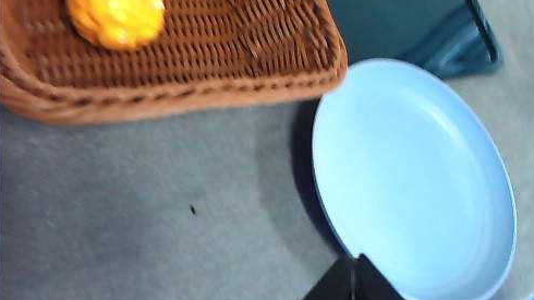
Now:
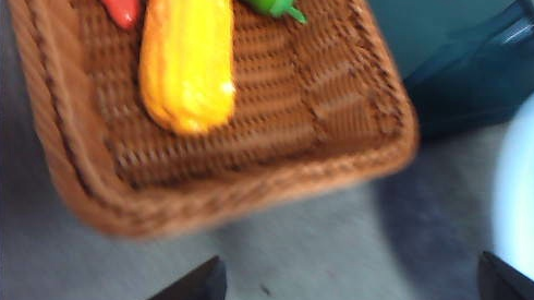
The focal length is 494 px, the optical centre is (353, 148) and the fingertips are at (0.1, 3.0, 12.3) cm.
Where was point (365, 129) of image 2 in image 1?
[299, 63]
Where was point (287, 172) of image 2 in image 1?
[216, 82]
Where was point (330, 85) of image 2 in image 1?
[265, 22]
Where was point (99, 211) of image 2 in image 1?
[20, 93]
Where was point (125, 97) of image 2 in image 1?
[51, 14]
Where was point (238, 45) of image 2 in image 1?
out of view
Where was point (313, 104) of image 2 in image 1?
[248, 41]
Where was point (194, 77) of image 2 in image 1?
out of view
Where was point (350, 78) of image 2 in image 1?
[285, 14]
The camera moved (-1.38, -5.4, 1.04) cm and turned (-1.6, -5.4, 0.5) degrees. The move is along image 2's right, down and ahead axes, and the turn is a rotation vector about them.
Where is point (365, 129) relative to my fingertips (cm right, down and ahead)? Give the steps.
Same point in image 1: (299, 63)
Lens distortion: small
Corrected for the turn = (299, 63) rotated by (1.6, 5.4, -0.5) degrees = (345, 50)
Parallax in y = 50 - 129 = -79 px
Pixels from centre = 50 - 148 = -98 px
Depth = (focal length · move down - pixels from centre · move ahead) / parallax = (494 · (-5.4) - (-98) · 1.04) / (-79) = (-2667.6 - (-101.92)) / (-79) = -2565.68 / (-79) = 32.5 cm
Right of the camera = (x - centre x) · depth / focal length = (365 - 353) · 32.5 / 494 = 0.8 cm
Down from the camera = (y - centre y) · depth / focal length = (129 - 148) · 32.5 / 494 = -1.2 cm
From the fingertips = (right, down, depth) - fingertips = (0.8, -1.2, 32.5) - (0.1, 3.0, 12.3) = (0.7, -4.2, 20.2) cm
Is that point where the fingertips would close? no
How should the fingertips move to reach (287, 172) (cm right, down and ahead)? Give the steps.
Same point in image 1: (216, 82)
Lens distortion: small
Corrected for the turn = (216, 82) rotated by (1.6, 5.4, -0.5) degrees = (264, 70)
Parallax in y = 70 - 172 = -102 px
Pixels from centre = 70 - 148 = -78 px
Depth = (focal length · move down - pixels from centre · move ahead) / parallax = (494 · (-5.4) - (-78) · 1.04) / (-102) = (-2667.6 - (-81.12)) / (-102) = -2586.48 / (-102) = 25.4 cm
Right of the camera = (x - centre x) · depth / focal length = (287 - 353) · 25.4 / 494 = -3.4 cm
Down from the camera = (y - centre y) · depth / focal length = (172 - 148) · 25.4 / 494 = 1.2 cm
From the fingertips = (right, down, depth) - fingertips = (-3.4, 1.2, 25.4) - (0.1, 3.0, 12.3) = (-3.5, -1.8, 13.1) cm
Is that point where the fingertips would close? no
